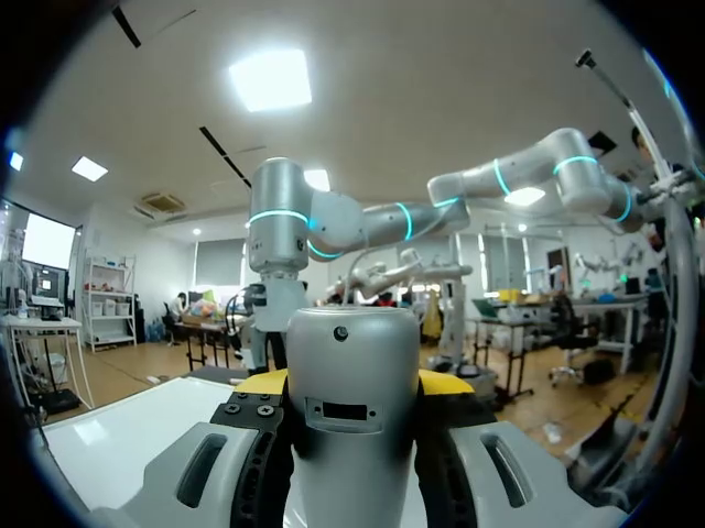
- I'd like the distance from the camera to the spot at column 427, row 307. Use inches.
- 167.4 inches
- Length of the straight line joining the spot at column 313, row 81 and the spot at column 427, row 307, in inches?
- 157.0 inches
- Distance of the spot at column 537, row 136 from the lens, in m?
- 1.722 meters
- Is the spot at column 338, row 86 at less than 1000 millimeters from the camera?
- no
